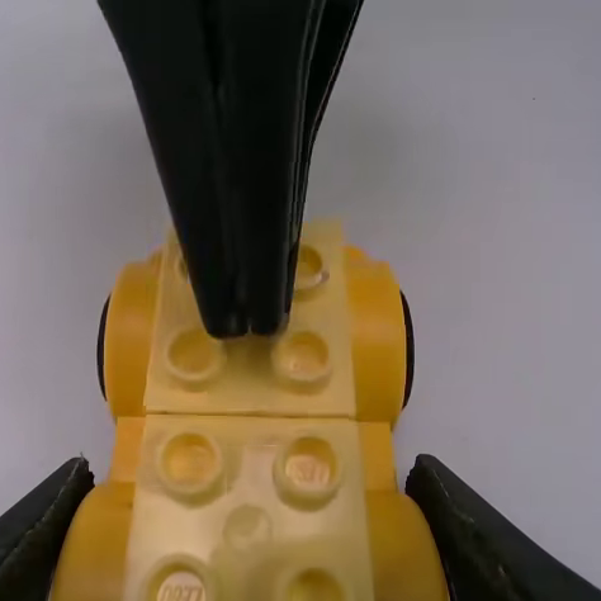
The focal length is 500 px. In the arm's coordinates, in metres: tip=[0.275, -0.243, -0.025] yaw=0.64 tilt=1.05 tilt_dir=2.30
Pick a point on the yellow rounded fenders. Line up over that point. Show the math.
Yellow rounded fenders: pixel (94, 553)
Going straight down, the gripper lands at: (240, 488)
Offset right in the picture ≈ -0.016 m
Offset up in the picture ≈ -0.014 m
Picture right, in the arm's axes = (cos(yaw), sin(yaw)) = (cos(0.64), sin(0.64)) = (0.802, 0.597)
Picture up, in the arm's axes = (-sin(yaw), cos(yaw)) = (-0.597, 0.802)
Move = offset right × picture right + offset up × picture up = -0.016 × (0.802, 0.597) + (-0.014) × (-0.597, 0.802) = (-0.004, -0.021) m
Target = tip + move = (0.275, -0.243) + (-0.004, -0.021) = (0.271, -0.264) m
Length of the move = √((-0.004)² + (-0.021)²) = 0.021 m
Lined up before moving (within 0.02 m)? 0.021 ≥ 0.02, so no
